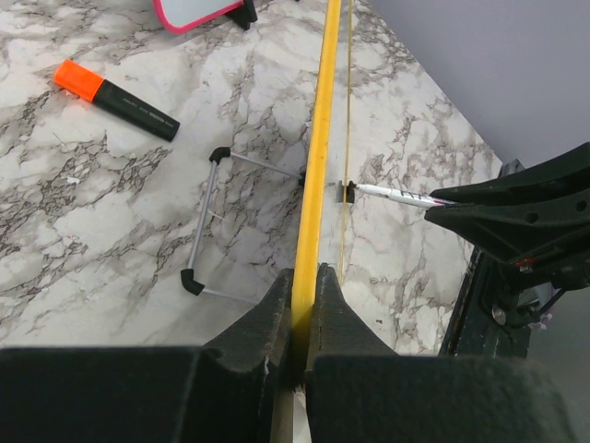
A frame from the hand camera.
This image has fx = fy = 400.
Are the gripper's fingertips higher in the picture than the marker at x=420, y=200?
no
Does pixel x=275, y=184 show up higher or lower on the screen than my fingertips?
higher
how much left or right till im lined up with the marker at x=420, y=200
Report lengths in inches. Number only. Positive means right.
3.4
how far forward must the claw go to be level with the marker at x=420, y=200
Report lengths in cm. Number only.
14.4
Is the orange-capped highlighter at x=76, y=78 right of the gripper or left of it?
left
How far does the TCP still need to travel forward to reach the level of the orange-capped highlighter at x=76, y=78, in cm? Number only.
23.3
